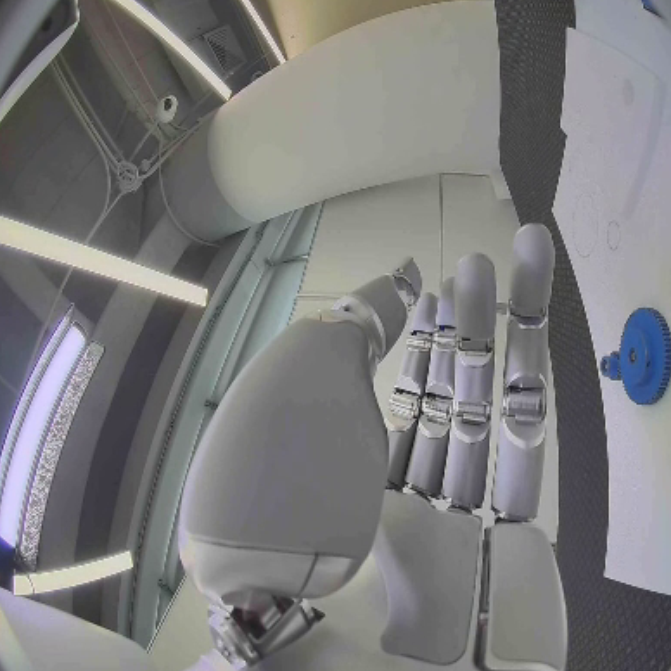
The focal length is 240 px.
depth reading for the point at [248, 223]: 178cm
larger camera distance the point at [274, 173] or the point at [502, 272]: the point at [274, 173]
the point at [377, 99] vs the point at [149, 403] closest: the point at [377, 99]
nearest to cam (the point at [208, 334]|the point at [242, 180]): the point at [242, 180]
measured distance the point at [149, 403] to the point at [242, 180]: 144cm
